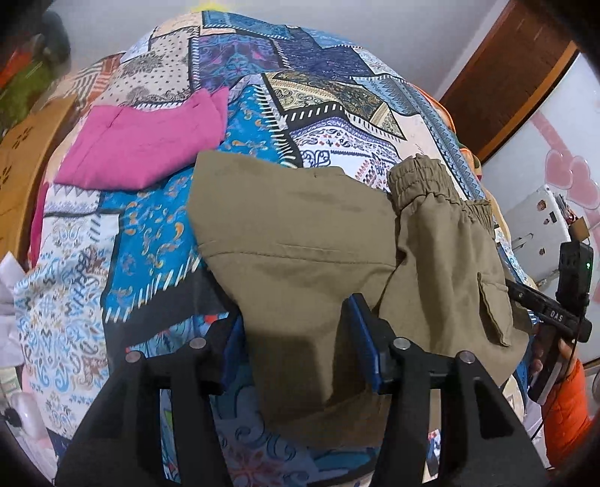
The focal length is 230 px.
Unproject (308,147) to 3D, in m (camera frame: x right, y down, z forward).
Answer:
(0.006, -0.086, 0.198)

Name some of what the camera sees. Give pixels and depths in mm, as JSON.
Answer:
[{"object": "olive pants", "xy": [300, 239], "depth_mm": 124}, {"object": "folded pink garment", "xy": [142, 149], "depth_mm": 227}, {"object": "patterned bedspread", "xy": [149, 232], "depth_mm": 187}, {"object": "elastic waistband", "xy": [423, 180], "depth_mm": 162}]

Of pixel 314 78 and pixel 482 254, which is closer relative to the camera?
pixel 482 254

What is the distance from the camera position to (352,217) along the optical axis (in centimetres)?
14.9

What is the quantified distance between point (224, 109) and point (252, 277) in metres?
0.250

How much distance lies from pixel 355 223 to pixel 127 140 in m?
0.310

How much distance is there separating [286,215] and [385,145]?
0.722ft

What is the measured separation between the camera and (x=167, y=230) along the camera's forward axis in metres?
0.159

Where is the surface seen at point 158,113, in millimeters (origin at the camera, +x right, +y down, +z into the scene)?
(-228, -204, 271)

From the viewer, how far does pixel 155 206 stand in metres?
0.209

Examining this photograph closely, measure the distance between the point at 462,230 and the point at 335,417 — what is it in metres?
0.148

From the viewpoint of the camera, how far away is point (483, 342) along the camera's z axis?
0.100 metres

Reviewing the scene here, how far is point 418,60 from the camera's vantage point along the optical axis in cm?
133.3

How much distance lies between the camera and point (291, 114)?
0.785 feet

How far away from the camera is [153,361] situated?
2.45 inches

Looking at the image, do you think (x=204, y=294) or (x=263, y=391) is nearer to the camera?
(x=263, y=391)

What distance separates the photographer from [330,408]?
0.092 metres

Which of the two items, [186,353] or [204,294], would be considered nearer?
[186,353]
